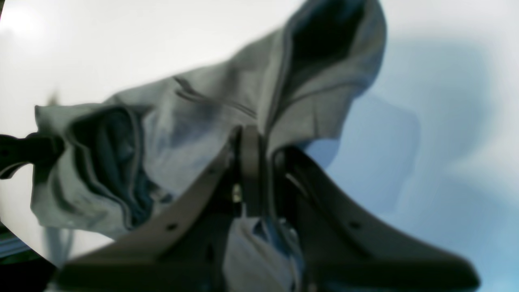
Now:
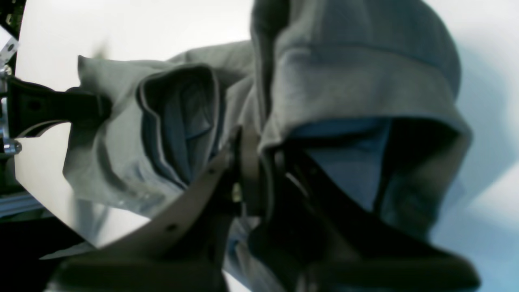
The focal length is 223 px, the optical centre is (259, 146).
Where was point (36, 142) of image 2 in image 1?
[9, 186]
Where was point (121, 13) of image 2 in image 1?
[67, 65]
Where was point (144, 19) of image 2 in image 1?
[86, 68]
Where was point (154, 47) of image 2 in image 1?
[95, 89]
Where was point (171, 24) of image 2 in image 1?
[106, 70]
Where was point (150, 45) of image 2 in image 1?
[92, 88]
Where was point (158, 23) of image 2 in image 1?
[96, 70]
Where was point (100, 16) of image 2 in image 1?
[51, 68]
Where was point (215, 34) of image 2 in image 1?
[138, 75]
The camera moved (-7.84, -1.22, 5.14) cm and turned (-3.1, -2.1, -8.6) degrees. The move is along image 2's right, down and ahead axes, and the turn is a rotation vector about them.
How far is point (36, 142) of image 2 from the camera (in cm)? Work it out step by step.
Match in image 1: (9, 186)
Lens distortion: too large to triangulate
Depth by eye ≈ 42.2 cm
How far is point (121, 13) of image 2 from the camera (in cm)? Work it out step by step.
Match in image 1: (67, 65)
Lens distortion: small
Corrected for the turn = (67, 65) rotated by (3.1, 2.1, 8.6) degrees = (91, 26)
Shift in x = 91 - 121 = -30 px
Pixels from centre = 91 - 259 = -168 px
Depth = (focal length * move right - pixels from centre * move ahead) / shift = (223 * (-7.84) - (-168) * 5.14) / (-30) = (-1748.32 - (-863.52)) / (-30) = -884.8 / (-30) = 29.5 cm
